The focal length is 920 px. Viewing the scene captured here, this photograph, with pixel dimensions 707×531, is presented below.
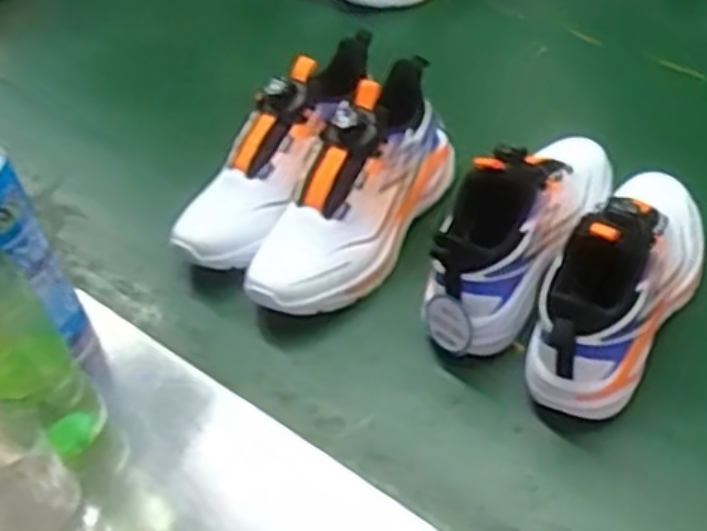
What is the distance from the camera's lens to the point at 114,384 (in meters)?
0.763

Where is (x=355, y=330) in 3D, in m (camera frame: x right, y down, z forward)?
(0.004, 0.056, 0.795)

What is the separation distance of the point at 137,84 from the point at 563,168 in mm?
624

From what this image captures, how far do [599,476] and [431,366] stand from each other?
0.168m

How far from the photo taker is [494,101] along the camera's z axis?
110.8 cm

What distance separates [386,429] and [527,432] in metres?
0.108

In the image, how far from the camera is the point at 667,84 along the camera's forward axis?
3.542 ft

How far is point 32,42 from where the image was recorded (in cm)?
128.3

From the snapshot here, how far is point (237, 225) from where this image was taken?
0.838m

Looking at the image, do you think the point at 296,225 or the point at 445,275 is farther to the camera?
the point at 296,225

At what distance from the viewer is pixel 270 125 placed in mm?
854

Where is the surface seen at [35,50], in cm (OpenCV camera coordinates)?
(-40.3, -28.0, 127.1)

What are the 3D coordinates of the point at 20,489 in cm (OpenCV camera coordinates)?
(-22.4, 15.4, 68.0)

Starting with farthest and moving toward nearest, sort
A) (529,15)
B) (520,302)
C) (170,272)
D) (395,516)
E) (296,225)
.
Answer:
(529,15), (170,272), (296,225), (520,302), (395,516)

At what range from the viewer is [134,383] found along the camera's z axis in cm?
75.8

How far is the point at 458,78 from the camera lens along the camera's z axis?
1.118 meters

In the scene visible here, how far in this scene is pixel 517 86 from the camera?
1110 mm

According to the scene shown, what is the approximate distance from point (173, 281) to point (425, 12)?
49.6 centimetres

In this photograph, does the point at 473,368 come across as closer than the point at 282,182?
Yes

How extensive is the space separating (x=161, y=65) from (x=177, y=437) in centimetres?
61.9

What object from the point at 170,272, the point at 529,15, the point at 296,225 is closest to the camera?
the point at 296,225

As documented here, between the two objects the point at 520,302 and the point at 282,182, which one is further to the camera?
the point at 282,182

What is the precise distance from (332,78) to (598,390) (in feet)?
1.298
